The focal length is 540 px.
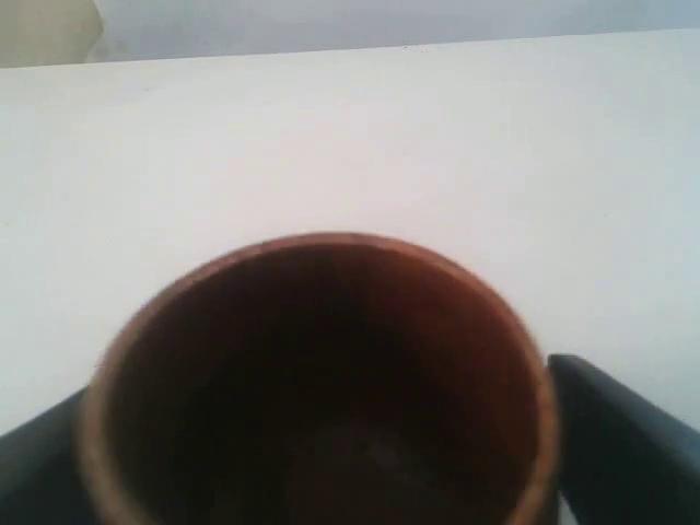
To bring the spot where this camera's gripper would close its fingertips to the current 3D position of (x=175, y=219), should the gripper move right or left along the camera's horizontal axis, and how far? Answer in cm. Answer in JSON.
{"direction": "left", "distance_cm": 8.3}

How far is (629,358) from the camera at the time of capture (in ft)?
0.640

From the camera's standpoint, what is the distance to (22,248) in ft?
0.761

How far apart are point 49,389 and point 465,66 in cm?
35.9

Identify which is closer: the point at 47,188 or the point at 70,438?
the point at 70,438

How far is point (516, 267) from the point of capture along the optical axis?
0.774 ft

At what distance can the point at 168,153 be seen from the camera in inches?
11.86

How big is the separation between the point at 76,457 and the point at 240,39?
0.383 metres

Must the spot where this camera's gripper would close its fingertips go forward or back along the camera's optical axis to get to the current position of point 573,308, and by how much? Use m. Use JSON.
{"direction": "forward", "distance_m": 0.096}

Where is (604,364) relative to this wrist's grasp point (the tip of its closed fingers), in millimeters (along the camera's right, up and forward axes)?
(89, -13, 74)

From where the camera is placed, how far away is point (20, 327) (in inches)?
7.78

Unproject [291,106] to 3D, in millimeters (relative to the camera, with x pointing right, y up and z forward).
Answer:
(-38, 87, 358)

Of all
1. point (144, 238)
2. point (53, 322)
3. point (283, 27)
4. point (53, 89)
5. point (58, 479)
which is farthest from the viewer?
point (283, 27)

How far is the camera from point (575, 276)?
0.231m

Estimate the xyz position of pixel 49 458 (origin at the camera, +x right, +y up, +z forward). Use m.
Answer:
(-0.041, -0.030, 0.075)

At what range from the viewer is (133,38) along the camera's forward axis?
391 mm

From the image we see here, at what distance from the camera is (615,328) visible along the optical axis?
8.13 inches

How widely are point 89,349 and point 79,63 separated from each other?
0.913 ft

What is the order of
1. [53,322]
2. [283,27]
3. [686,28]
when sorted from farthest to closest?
[686,28]
[283,27]
[53,322]

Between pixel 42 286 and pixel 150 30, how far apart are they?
0.244m

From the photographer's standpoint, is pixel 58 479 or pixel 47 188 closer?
pixel 58 479

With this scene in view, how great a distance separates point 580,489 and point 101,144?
0.291 meters

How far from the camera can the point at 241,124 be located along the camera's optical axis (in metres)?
0.334

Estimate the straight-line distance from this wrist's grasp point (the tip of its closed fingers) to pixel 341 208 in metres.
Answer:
0.152

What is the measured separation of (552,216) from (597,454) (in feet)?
0.612

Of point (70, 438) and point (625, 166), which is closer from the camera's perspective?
point (70, 438)

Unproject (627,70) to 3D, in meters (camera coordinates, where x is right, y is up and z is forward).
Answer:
(0.212, 0.127, 0.413)
